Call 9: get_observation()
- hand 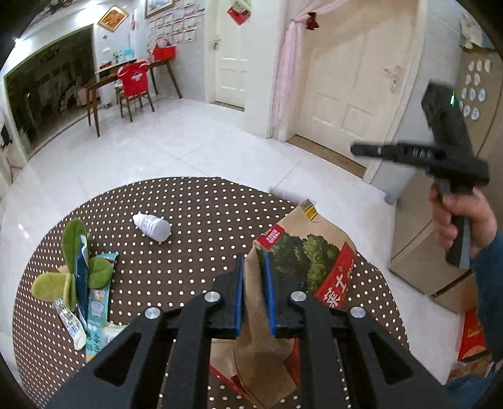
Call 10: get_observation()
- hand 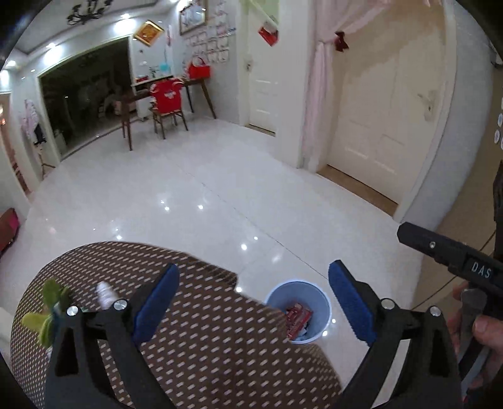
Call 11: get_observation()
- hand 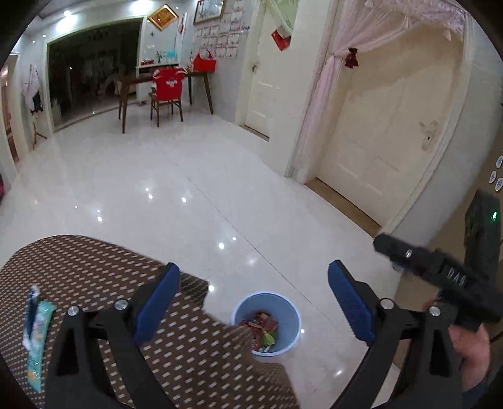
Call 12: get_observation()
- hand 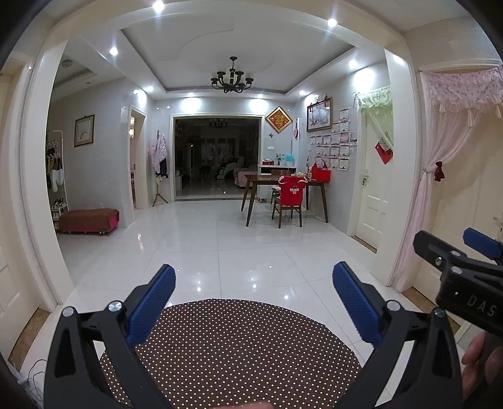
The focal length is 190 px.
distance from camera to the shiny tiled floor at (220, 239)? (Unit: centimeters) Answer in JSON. {"estimate_cm": 247.0}
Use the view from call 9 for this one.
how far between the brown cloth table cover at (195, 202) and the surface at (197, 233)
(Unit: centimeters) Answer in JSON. {"estimate_cm": 4.7}
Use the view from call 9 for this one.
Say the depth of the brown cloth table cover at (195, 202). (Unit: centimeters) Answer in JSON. {"estimate_cm": 23.0}
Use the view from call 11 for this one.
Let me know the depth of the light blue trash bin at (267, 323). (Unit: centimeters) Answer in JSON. {"estimate_cm": 69.6}
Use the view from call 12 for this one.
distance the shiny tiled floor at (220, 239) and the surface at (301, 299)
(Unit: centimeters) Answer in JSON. {"estimate_cm": 138.0}
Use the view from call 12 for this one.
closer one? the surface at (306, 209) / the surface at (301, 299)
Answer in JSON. {"estimate": "surface at (301, 299)"}
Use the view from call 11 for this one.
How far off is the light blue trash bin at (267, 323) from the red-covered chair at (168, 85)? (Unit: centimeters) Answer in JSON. {"estimate_cm": 254.2}
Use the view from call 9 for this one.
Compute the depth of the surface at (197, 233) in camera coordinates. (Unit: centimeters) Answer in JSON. {"estimate_cm": 20.0}
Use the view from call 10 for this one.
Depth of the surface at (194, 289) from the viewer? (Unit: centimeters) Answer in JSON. {"estimate_cm": 19.7}
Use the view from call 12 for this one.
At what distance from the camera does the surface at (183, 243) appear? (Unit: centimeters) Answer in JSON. {"estimate_cm": 232.3}
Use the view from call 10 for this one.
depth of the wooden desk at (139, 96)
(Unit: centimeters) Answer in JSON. {"estimate_cm": 188.1}
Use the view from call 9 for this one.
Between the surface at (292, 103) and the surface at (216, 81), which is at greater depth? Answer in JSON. {"estimate": "surface at (216, 81)"}
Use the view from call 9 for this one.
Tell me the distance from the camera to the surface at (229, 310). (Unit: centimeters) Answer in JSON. {"estimate_cm": 7.3}
